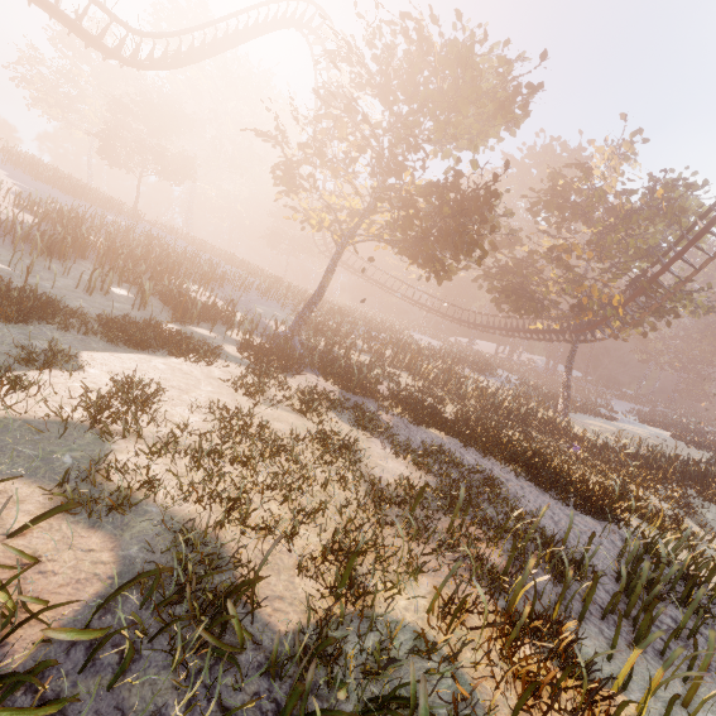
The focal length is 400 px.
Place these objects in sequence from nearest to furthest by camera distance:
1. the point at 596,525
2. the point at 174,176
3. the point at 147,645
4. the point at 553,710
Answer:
the point at 147,645, the point at 553,710, the point at 596,525, the point at 174,176

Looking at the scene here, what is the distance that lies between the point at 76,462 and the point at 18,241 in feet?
39.9

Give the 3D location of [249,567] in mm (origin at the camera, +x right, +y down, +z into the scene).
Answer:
(-1321, 2558, 4894)

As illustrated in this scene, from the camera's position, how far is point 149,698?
10.3ft

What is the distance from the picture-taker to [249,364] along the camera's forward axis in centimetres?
1304

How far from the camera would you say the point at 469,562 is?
20.6 feet

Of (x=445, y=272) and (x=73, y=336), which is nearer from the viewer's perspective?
(x=73, y=336)

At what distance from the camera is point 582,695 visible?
423cm

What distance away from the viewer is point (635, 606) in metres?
7.21

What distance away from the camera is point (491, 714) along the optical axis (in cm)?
377

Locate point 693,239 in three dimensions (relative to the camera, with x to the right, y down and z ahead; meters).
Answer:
(18.59, -6.54, 22.40)

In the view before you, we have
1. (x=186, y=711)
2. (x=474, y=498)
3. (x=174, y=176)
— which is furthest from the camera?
(x=174, y=176)

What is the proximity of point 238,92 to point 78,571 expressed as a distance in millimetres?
55329

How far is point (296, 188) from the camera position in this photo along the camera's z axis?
19322 mm

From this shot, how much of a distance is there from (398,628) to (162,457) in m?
4.28

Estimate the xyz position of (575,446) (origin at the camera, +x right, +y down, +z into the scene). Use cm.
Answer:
(1097, 448, 2032)

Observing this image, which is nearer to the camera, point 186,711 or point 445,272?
point 186,711

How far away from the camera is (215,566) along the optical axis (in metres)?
4.72

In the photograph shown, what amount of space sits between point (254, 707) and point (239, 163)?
56419 millimetres

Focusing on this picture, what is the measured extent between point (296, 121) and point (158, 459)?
14939 millimetres

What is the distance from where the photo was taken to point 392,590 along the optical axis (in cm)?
541

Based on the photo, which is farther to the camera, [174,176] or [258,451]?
[174,176]

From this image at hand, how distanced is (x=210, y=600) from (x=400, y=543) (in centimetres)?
339
